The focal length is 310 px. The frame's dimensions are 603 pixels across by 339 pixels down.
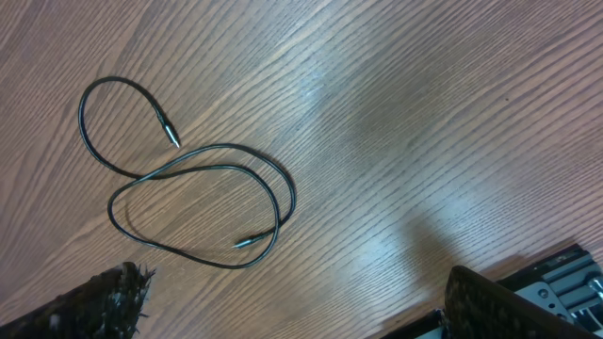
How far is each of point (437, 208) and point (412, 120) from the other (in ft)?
0.345

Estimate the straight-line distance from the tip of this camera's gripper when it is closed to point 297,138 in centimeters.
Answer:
25.5

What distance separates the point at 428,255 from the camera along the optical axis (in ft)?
1.181

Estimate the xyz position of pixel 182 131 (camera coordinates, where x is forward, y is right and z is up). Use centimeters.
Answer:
(35.8, -13.7, 4.3)

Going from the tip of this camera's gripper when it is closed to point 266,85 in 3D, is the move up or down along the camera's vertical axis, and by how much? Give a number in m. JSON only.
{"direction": "up", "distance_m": 0.124}

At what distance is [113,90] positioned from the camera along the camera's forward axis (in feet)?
1.168

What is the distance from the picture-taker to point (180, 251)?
0.411 m

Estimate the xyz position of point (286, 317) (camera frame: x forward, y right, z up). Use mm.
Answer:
(418, -16, -206)

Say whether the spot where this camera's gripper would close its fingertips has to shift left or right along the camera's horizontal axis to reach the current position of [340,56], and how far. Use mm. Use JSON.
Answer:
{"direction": "right", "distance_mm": 42}

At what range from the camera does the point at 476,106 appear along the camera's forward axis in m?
0.303

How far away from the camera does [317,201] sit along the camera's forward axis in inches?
14.16

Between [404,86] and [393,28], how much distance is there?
0.056m

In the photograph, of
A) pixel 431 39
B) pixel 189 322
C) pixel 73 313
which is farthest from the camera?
pixel 189 322

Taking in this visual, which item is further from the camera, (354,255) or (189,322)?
(189,322)

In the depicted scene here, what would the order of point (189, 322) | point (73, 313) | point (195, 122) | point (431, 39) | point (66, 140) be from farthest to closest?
point (189, 322) → point (66, 140) → point (195, 122) → point (431, 39) → point (73, 313)

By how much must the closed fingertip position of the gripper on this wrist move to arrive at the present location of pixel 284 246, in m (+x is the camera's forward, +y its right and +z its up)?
(0.290, -0.018, -0.064)

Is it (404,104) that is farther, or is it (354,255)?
(354,255)

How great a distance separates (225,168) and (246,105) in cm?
7.9

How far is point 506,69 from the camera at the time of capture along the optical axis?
0.289 m

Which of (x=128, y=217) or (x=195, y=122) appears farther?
(x=128, y=217)

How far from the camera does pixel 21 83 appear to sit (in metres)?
0.371

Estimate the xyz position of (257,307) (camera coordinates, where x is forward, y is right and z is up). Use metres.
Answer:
(0.421, -0.057, -0.193)

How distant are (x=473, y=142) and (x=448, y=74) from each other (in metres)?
0.075

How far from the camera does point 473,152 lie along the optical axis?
1.039 ft

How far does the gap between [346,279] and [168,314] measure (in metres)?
0.273

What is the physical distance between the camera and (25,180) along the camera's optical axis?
0.414 m

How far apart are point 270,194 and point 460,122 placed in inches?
8.62
